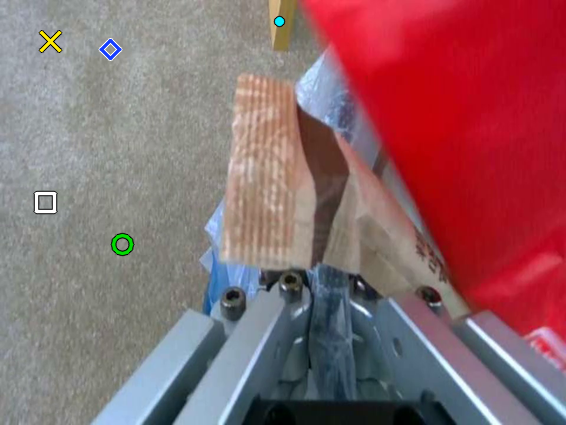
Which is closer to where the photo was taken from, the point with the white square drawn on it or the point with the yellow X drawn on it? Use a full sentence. It looks like the point with the white square drawn on it is nearer.
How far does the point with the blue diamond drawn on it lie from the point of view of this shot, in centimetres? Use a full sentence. The point with the blue diamond drawn on it sits about 43.6cm away.
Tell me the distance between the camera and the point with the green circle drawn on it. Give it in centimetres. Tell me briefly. 35.6cm from the camera.
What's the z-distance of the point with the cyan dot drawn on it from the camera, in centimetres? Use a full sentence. The point with the cyan dot drawn on it sits about 45.2cm away.
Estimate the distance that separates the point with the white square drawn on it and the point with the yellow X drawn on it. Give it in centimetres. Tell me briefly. They're about 20.0cm apart.
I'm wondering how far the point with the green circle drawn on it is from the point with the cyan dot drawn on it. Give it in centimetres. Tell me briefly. About 33.2cm apart.
